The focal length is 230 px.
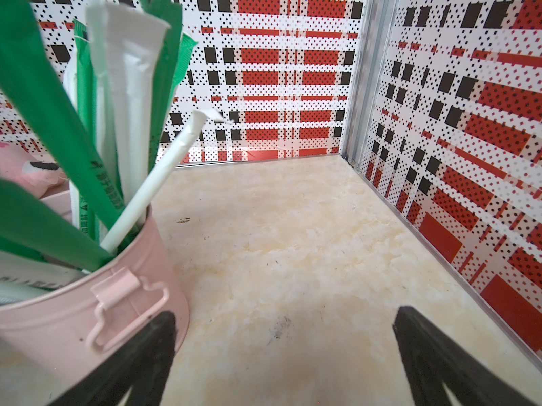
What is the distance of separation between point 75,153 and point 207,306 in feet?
0.584

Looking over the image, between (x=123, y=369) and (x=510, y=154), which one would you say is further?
(x=510, y=154)

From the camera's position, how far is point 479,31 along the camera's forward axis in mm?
240

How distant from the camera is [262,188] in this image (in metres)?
0.387

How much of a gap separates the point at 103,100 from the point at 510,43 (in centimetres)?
35.3

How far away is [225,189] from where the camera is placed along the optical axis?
384 millimetres

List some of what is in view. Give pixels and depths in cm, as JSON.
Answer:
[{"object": "pink straw cup", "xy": [72, 310], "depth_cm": 11.8}]

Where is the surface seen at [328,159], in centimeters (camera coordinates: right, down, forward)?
(12.2, -8.6, 47.1)

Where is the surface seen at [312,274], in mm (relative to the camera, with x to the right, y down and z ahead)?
(48, 75, 254)

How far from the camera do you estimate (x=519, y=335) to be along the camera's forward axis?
0.247 m

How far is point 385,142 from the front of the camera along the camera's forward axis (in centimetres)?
43.2

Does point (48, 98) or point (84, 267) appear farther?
point (84, 267)

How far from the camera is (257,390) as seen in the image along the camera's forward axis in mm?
176

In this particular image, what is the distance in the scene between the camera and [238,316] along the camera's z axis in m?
0.220

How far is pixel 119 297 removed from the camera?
127 millimetres

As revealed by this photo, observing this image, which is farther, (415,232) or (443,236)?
(443,236)

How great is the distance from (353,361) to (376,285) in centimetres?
8.2

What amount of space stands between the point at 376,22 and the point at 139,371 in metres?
0.506
